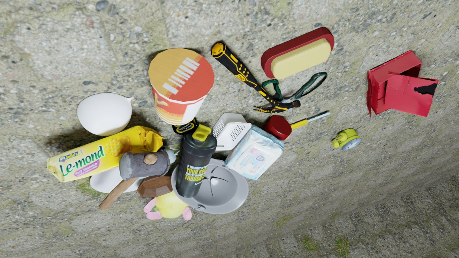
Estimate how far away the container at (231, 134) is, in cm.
92.9
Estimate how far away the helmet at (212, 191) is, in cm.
109.0
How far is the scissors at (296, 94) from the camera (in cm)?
90.2
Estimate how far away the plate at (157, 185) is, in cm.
104.7
